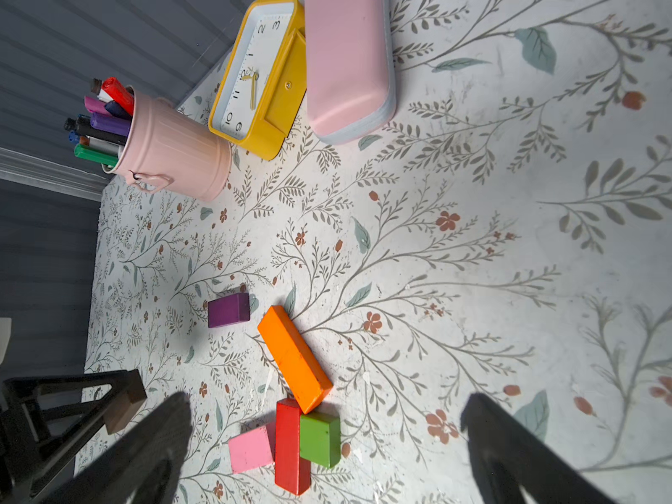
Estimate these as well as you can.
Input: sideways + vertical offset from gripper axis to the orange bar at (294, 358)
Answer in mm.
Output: 34 left and 103 down
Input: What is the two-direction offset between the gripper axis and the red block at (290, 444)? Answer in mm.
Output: 36 left and 155 down
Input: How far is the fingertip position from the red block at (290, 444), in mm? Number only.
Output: 178
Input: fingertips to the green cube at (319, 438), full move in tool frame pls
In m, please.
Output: 0.010 left, 0.134 down and 0.072 forward
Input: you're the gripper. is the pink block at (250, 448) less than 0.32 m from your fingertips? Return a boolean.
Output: True
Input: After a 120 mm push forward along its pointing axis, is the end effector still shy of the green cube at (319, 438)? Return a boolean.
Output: False
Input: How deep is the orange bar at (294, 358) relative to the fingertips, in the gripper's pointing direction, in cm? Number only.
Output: 11.7
